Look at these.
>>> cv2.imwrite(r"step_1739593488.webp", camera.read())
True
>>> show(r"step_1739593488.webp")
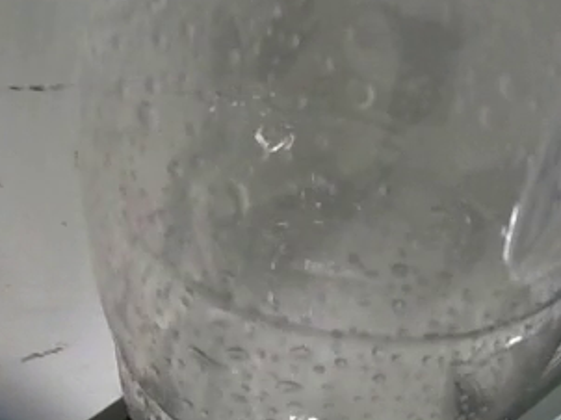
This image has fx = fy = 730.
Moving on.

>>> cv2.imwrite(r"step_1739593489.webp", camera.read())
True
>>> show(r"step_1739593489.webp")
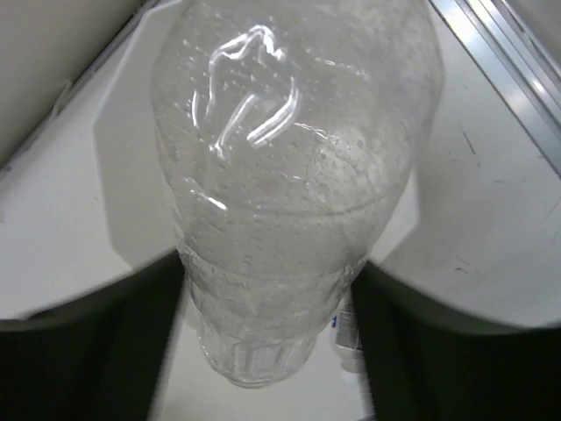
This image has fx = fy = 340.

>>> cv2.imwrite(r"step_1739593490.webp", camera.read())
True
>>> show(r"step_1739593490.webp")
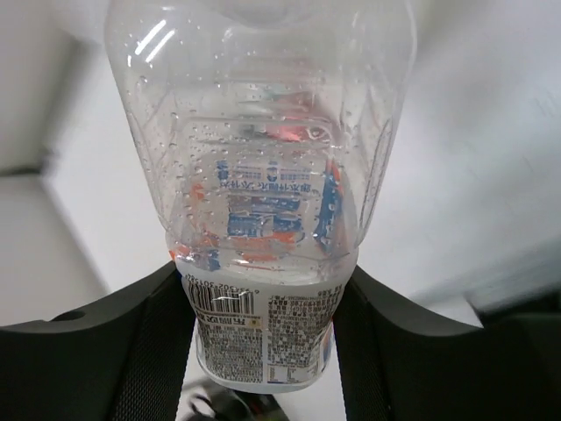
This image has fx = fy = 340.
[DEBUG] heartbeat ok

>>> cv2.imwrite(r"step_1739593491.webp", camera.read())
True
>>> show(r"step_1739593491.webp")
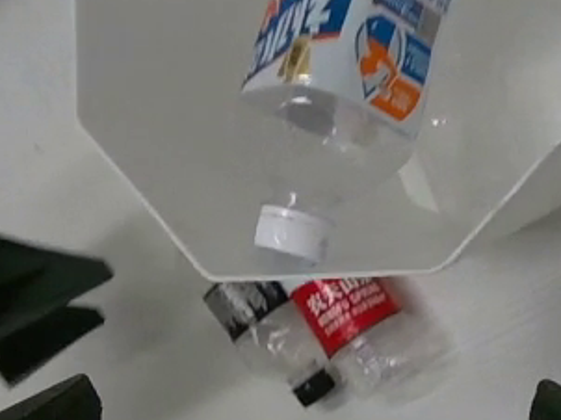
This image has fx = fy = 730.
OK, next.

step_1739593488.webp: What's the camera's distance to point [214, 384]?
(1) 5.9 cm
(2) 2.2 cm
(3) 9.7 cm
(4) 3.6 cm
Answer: 3
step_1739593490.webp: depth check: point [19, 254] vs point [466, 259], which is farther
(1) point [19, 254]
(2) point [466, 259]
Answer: 1
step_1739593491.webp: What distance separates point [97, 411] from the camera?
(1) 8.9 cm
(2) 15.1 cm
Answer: 2
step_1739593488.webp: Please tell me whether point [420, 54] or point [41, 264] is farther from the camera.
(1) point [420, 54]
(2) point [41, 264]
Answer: 2
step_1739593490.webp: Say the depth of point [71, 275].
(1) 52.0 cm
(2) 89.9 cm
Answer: 2
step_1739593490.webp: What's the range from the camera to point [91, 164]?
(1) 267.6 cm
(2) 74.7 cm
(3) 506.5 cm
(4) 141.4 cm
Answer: 2
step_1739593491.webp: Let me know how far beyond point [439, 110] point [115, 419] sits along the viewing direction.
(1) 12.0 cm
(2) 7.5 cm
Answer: 1
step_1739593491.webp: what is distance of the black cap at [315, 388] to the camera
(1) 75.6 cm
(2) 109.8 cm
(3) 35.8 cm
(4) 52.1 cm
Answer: 4
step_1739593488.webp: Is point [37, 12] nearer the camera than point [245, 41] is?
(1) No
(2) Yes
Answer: 1
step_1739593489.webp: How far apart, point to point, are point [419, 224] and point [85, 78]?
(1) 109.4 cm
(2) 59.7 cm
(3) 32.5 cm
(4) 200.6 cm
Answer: 2
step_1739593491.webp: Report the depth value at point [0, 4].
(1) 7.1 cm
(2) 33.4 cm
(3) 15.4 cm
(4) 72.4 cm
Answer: 4
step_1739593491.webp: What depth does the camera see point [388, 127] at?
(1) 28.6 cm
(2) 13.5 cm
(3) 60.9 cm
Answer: 1
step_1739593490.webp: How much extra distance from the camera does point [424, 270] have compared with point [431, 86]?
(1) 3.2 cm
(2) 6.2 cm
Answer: 2
